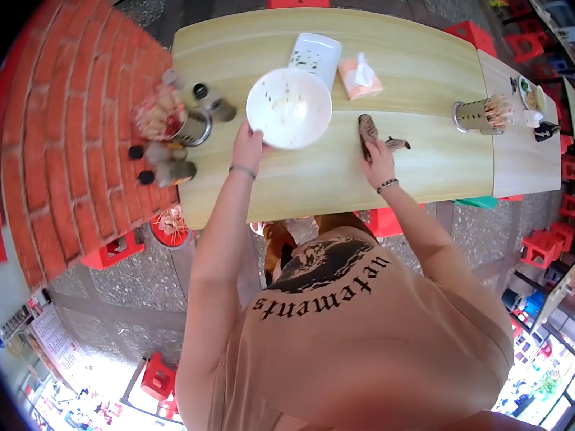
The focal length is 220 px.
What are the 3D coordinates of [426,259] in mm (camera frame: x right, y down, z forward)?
(260, 83, 350)

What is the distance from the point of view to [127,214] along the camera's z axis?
379 mm

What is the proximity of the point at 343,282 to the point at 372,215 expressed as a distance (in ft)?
2.535

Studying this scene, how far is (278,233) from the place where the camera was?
4.060 ft

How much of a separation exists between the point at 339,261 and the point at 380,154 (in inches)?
13.51

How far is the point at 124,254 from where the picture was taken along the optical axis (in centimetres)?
121.1

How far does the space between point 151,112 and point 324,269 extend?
1.453 ft

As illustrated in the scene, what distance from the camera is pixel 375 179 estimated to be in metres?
0.500

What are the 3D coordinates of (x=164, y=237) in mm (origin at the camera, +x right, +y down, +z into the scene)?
(-703, 120, 1120)

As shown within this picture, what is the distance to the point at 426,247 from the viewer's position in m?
0.365

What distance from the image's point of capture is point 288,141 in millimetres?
453

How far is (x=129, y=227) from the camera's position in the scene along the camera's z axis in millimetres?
387

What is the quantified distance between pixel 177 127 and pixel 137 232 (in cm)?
133.3

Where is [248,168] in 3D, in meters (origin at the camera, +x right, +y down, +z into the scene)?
(-0.072, -0.085, 0.393)

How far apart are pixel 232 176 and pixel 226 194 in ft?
0.112

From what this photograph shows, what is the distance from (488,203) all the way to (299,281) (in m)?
1.440

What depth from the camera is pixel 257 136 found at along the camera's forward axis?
0.419m

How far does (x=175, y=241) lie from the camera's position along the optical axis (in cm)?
116.2
